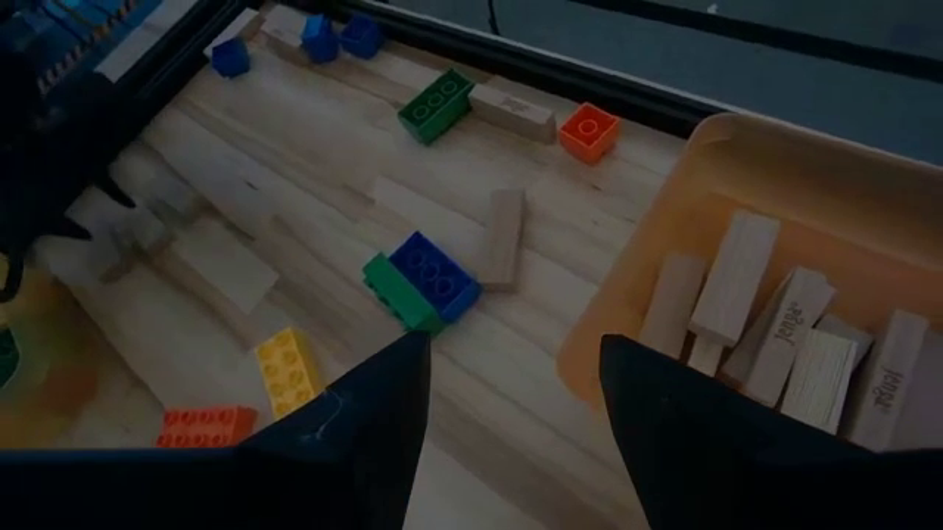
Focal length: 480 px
The longest side of the green brick at pixel 433,111 is approximately 6.8 centimetres.
Checking the wooden block at pixel 718,318 against the green brick at pixel 433,111, the farther from the camera turns out to be the green brick.
